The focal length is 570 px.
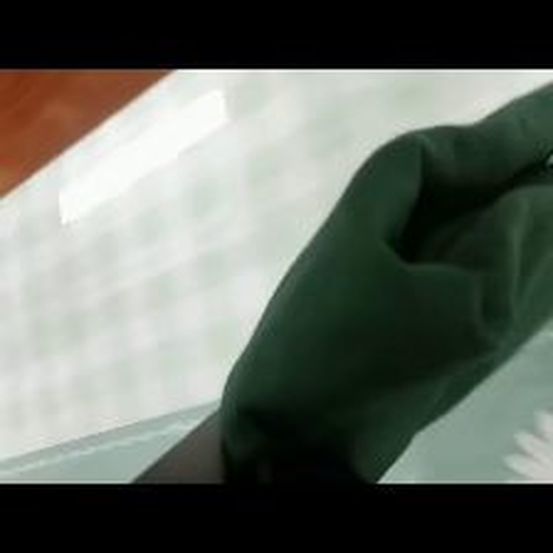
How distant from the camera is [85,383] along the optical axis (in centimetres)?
72.5

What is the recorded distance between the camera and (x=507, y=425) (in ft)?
1.43

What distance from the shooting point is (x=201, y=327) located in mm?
616

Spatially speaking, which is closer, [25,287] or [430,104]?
[430,104]

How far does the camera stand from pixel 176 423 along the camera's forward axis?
635 millimetres

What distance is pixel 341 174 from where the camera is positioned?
0.52m

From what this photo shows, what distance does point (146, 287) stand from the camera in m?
0.67

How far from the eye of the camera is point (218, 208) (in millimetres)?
603

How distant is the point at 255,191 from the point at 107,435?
353 millimetres

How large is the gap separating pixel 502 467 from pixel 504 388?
0.199 ft

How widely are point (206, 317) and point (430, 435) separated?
0.26m

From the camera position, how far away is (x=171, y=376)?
63.9 centimetres

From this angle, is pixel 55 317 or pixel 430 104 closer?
pixel 430 104

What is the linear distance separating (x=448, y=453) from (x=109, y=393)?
1.335ft

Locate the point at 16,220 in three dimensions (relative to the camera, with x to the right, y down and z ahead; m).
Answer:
(-0.324, -0.125, 0.818)

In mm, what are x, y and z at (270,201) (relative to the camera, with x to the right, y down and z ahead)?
(30, -106, 564)

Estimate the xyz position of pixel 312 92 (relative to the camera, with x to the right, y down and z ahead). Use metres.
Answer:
(0.069, -0.205, 0.539)

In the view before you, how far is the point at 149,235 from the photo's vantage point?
0.66m

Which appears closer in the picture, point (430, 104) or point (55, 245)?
point (430, 104)

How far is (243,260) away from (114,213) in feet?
0.68

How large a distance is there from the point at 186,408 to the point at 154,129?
0.33 meters
